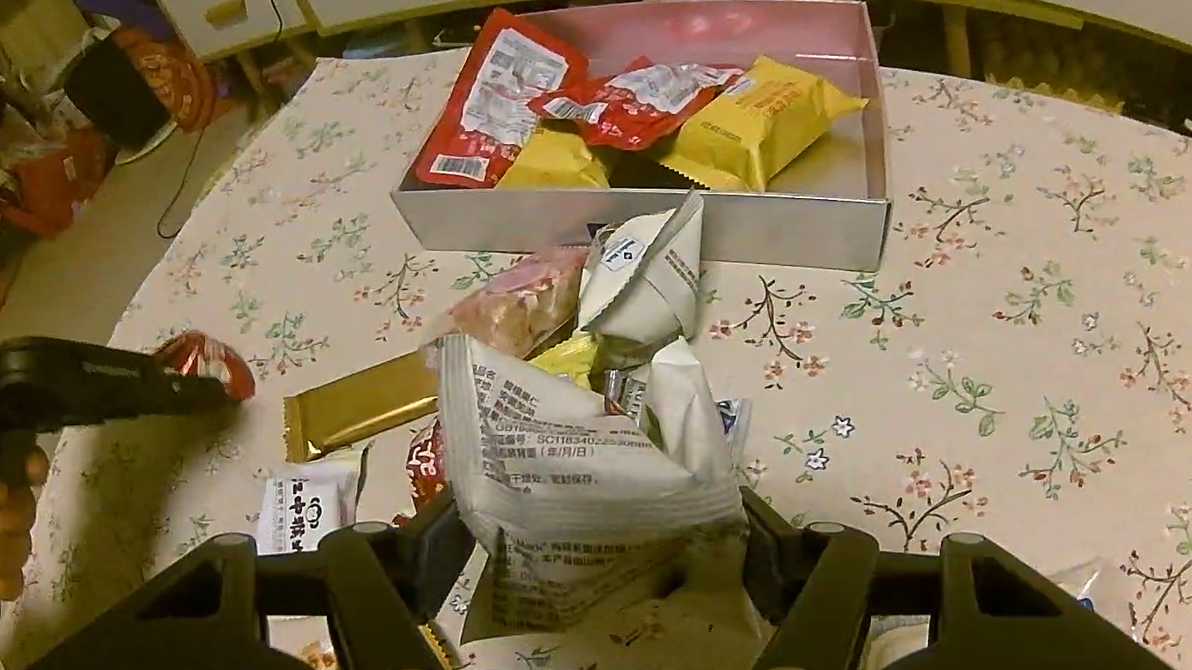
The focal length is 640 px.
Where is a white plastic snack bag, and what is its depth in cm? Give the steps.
Pixel: (586, 518)
Edges: (453, 488), (730, 461)
Size in pixels = √((730 − 453)² + (488 − 461)²) = 278 px
Real size ≈ 5.4 cm
Depth = focal length × real size / size in pixels = 640 × 5.4 / 278 = 12.4 cm
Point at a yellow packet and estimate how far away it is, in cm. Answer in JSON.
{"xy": [777, 107], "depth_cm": 28.8}
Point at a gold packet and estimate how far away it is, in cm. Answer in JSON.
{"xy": [338, 413], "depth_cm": 29.3}
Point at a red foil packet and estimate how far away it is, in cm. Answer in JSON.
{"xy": [190, 352], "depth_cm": 27.9}
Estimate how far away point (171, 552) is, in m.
0.271
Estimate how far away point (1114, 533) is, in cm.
18.3
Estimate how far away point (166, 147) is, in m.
1.287
